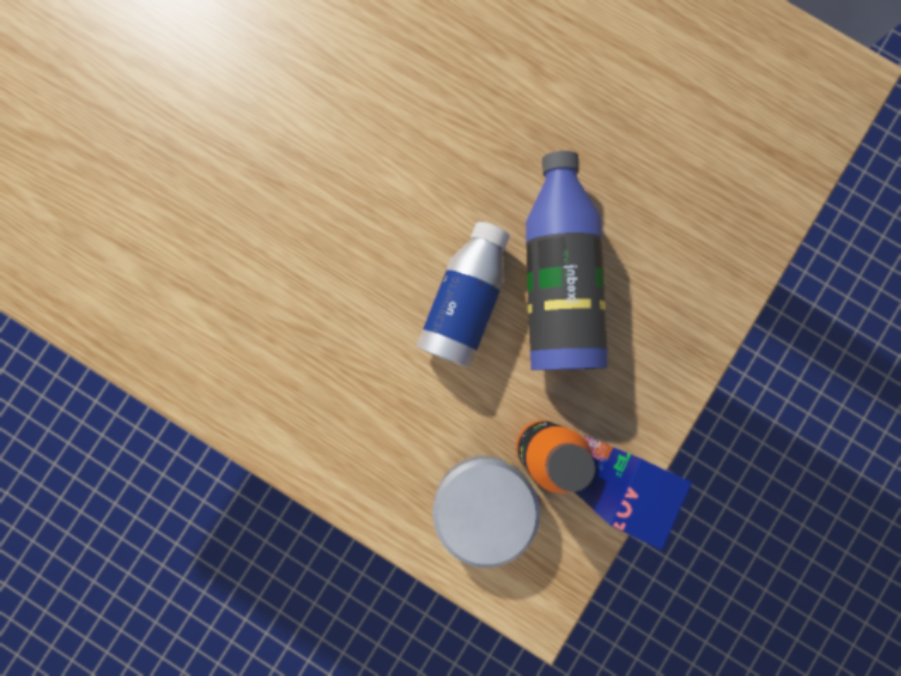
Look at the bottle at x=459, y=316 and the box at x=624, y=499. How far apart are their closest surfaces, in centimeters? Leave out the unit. 11
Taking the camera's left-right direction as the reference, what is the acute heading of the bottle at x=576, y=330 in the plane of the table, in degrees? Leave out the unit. 88
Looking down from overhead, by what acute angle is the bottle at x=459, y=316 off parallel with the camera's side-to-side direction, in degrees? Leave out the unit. 69
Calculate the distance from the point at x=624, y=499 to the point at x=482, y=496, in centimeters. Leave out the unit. 15
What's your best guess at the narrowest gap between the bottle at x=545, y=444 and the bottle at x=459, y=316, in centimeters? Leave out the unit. 7
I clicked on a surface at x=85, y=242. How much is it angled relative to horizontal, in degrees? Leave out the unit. 0
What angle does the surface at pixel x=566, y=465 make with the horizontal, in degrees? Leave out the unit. 0
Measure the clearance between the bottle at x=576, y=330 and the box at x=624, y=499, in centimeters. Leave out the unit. 6
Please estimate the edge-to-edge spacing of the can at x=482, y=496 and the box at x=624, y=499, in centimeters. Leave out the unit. 3
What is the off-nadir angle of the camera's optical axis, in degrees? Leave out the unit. 4
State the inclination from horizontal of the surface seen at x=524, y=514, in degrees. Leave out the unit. 0
